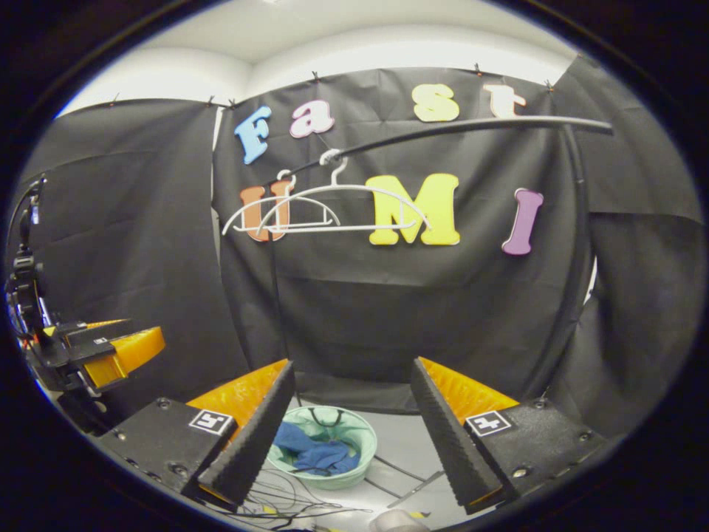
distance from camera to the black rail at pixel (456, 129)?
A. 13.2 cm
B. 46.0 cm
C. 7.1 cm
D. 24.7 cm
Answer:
D
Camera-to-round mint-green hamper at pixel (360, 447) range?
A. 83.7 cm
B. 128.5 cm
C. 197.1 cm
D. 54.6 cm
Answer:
D
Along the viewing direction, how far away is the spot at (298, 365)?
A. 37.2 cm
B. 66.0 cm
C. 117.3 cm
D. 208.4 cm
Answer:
C
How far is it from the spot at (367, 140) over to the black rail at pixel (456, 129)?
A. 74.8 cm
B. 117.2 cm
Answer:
A
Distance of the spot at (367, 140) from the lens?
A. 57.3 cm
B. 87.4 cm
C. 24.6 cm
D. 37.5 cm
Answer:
B
